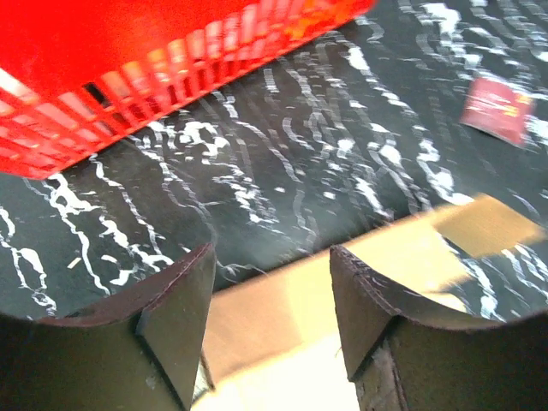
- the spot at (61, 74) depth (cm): 18.9
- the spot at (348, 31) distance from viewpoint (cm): 36.2
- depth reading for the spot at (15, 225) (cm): 28.8
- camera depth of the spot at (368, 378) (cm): 8.7
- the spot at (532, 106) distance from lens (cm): 36.9
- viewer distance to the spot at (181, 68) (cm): 25.4
